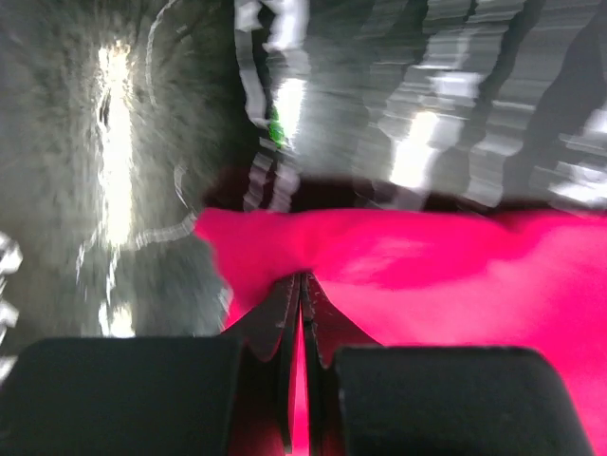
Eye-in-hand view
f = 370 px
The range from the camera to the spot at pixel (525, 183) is 16.7 centimetres.
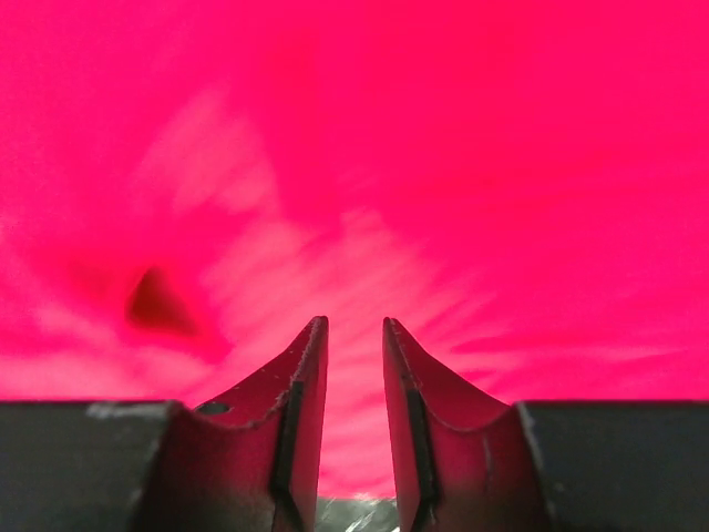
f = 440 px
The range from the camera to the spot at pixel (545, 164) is 16.9 centimetres.
